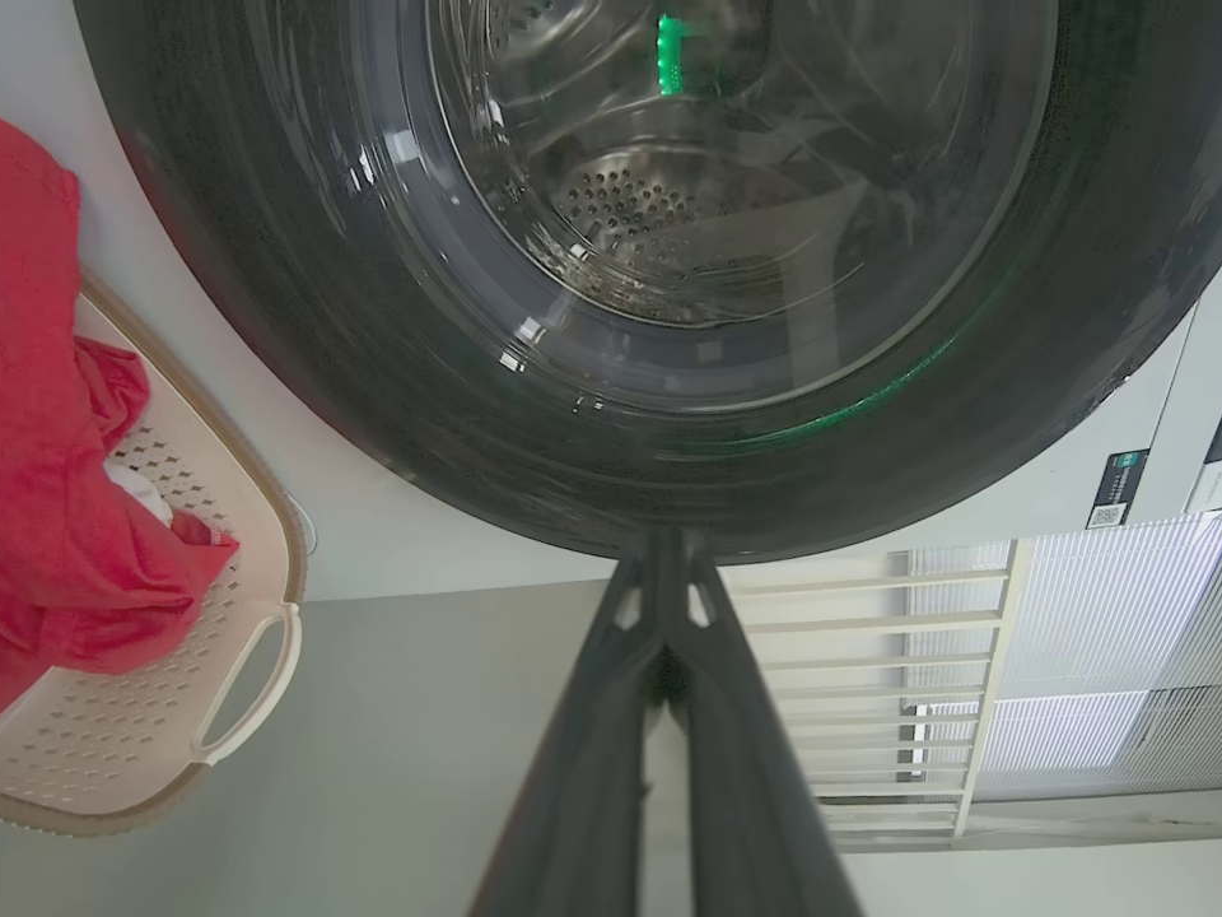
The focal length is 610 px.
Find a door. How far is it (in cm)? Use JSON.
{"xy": [663, 333], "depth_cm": 36.8}
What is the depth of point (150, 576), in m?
0.315
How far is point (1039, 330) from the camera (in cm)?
28.8
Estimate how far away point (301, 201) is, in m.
0.282
